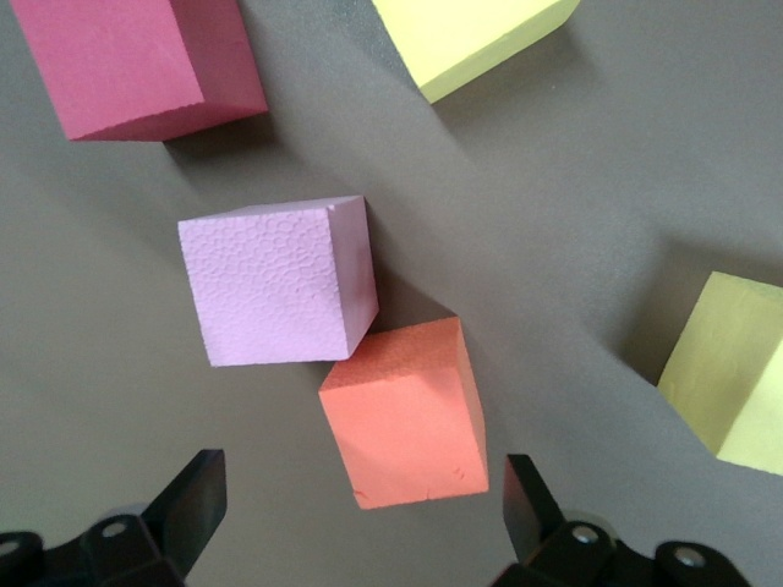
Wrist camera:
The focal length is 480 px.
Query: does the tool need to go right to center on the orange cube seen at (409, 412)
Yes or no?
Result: yes
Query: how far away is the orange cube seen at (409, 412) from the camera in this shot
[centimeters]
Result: 19.4
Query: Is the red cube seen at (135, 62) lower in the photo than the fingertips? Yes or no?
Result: no
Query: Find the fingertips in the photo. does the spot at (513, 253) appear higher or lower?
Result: higher
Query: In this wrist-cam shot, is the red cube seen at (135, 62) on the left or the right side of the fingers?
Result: left
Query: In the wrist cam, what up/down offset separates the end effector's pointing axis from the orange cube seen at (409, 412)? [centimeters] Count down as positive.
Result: -1.3
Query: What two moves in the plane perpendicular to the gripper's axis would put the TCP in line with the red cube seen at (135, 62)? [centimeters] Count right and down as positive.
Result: -8.2, -14.5
